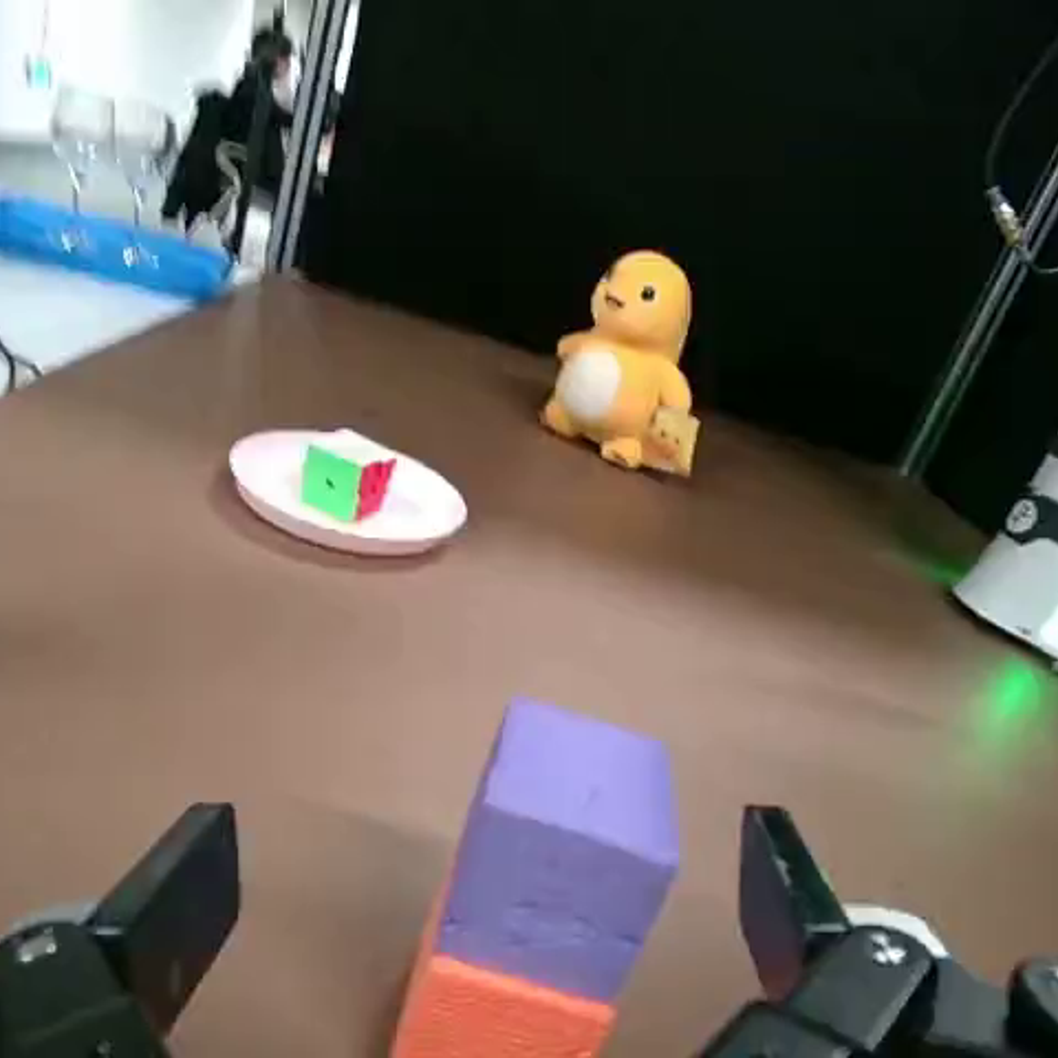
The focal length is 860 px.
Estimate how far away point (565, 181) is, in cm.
132.6
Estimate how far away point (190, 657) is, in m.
0.449
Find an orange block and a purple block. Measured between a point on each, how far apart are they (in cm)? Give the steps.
Orange block: at (466, 1012), depth ~ 26.5 cm
Purple block: at (569, 847), depth ~ 24.4 cm
Offset across the image ~ 6.8 cm
Depth offset = 26.5 - 24.4 = 2.1 cm
Distance = sqrt(offset across the image**2 + depth offset**2) = sqrt(6.8**2 + 2.1**2) = 7.1 cm
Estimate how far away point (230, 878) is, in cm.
13.9
